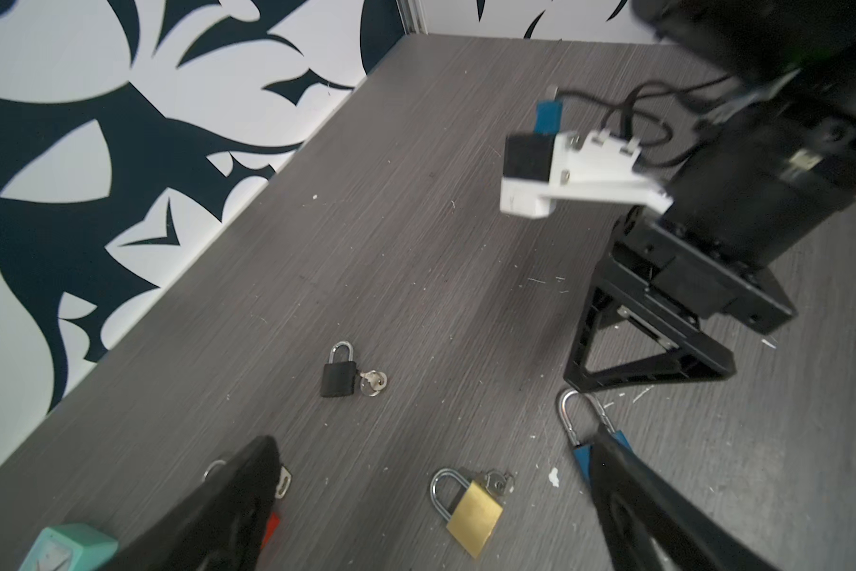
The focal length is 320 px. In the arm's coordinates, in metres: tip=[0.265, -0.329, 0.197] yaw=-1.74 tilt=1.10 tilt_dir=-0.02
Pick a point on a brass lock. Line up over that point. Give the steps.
Brass lock: pixel (473, 519)
Where the gripper would land: (494, 491)
Offset right in the image ≈ -0.016 m
Offset up in the image ≈ -0.016 m
Image right, in the arm's axes = (cos(yaw), sin(yaw)) = (cos(-1.74), sin(-1.74)) = (-0.168, -0.986)
Image up, in the arm's axes = (-sin(yaw), cos(yaw)) = (0.986, -0.168)
Move = offset right × image right + offset up × image up = -0.016 × (-0.168, -0.986) + (-0.016) × (0.986, -0.168) = (-0.013, 0.018) m
New position = tip + move = (0.265, -0.329) + (-0.013, 0.018) = (0.252, -0.311) m
Distance to move = √((-0.013)² + 0.018²) = 0.022 m
Lined up already (within 0.02 m)? 0.022 ≥ 0.02, so no
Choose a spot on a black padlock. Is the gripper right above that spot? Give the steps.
Black padlock: pixel (340, 372)
Where the gripper would land: (494, 491)
Offset right in the image ≈ -0.135 m
Offset up in the image ≈ 0.093 m
Image right, in the arm's axes = (cos(yaw), sin(yaw)) = (cos(-1.74), sin(-1.74)) = (-0.168, -0.986)
Image up, in the arm's axes = (-sin(yaw), cos(yaw)) = (0.986, -0.168)
Move = offset right × image right + offset up × image up = -0.135 × (-0.168, -0.986) + 0.093 × (0.986, -0.168) = (0.114, 0.117) m
New position = tip + move = (0.265, -0.329) + (0.114, 0.117) = (0.379, -0.212) m
Distance to move = √(0.114² + 0.117²) = 0.163 m
Lined up (within 0.02 m)? 0.163 ≥ 0.02, so no
